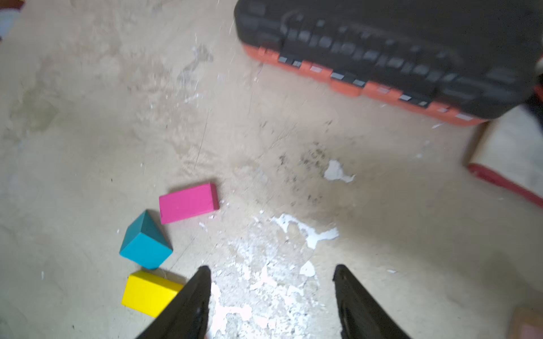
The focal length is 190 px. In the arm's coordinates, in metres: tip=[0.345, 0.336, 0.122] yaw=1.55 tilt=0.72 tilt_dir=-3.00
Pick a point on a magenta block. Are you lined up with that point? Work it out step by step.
Magenta block: at (185, 204)
Going straight down, the gripper lands at: (283, 246)
Offset right in the picture ≈ -0.103 m
Offset up in the picture ≈ 0.042 m
Picture right, in the arm's axes = (cos(yaw), sin(yaw)) = (cos(1.55), sin(1.55)) = (0.021, 1.000)
Picture up, in the arm's axes = (-sin(yaw), cos(yaw)) = (-1.000, 0.021)
Move = offset right × picture right + offset up × picture up = -0.103 × (0.021, 1.000) + 0.042 × (-1.000, 0.021) = (-0.044, -0.102) m
Goal = tip + move = (0.345, 0.336) + (-0.044, -0.102) = (0.301, 0.234) m
Length of the move = √((-0.044)² + (-0.102)²) = 0.111 m
Lined up (within 0.02 m)? 0.111 ≥ 0.02, so no
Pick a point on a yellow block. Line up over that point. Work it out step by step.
Yellow block: at (150, 292)
Going straight down, the gripper lands at: (283, 246)
Offset right in the picture ≈ -0.135 m
Offset up in the picture ≈ -0.041 m
Picture right, in the arm's axes = (cos(yaw), sin(yaw)) = (cos(1.55), sin(1.55)) = (0.021, 1.000)
Picture up, in the arm's axes = (-sin(yaw), cos(yaw)) = (-1.000, 0.021)
Move = offset right × picture right + offset up × picture up = -0.135 × (0.021, 1.000) + (-0.041) × (-1.000, 0.021) = (0.038, -0.136) m
Goal = tip + move = (0.345, 0.336) + (0.038, -0.136) = (0.383, 0.200) m
Length of the move = √(0.038² + (-0.136)²) = 0.141 m
Lined up already (within 0.02 m)? 0.141 ≥ 0.02, so no
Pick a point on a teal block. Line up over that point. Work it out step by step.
Teal block: at (146, 247)
Going straight down, the gripper lands at: (283, 246)
Offset right in the picture ≈ -0.141 m
Offset up in the picture ≈ 0.000 m
Picture right, in the arm's axes = (cos(yaw), sin(yaw)) = (cos(1.55), sin(1.55)) = (0.021, 1.000)
Picture up, in the arm's axes = (-sin(yaw), cos(yaw)) = (-1.000, 0.021)
Move = offset right × picture right + offset up × picture up = -0.141 × (0.021, 1.000) + 0.000 × (-1.000, 0.021) = (-0.003, -0.141) m
Goal = tip + move = (0.345, 0.336) + (-0.003, -0.141) = (0.342, 0.195) m
Length of the move = √((-0.003)² + (-0.141)²) = 0.141 m
Lined up already (within 0.02 m)? 0.141 ≥ 0.02, so no
